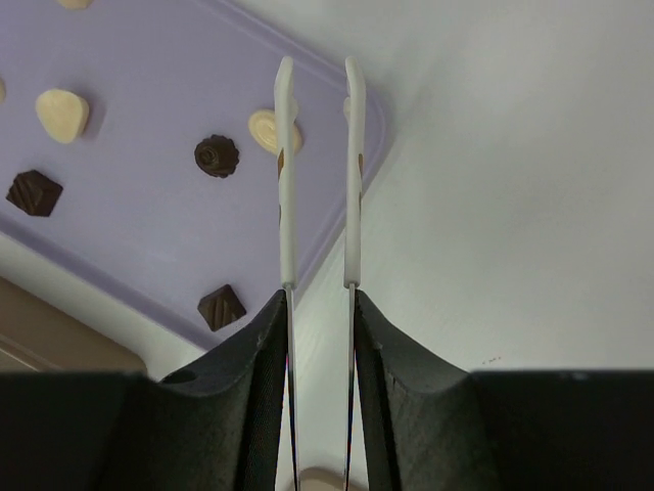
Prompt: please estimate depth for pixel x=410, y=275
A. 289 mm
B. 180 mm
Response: A

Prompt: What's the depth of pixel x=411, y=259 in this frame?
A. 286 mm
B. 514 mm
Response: A

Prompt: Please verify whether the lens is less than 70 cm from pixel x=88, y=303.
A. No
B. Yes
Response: B

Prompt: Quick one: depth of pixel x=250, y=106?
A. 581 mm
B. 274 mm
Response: B

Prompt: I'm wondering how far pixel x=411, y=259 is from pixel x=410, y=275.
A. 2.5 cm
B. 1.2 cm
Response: B

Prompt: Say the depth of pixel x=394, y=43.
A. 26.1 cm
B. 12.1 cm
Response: A

